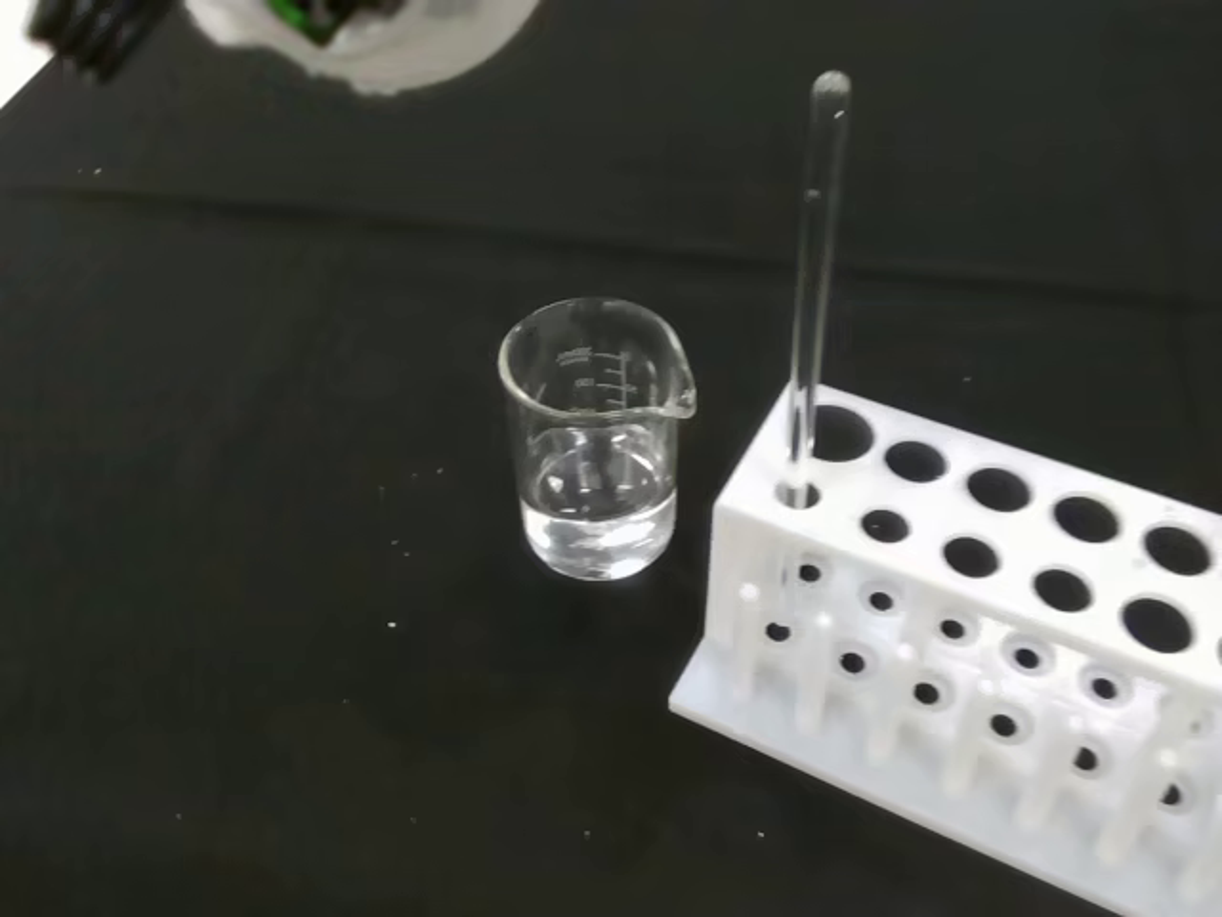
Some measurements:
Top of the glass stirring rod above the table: 10 in
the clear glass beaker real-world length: 5 in
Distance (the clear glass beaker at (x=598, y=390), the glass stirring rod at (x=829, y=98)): 9 in
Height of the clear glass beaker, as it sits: 4 in
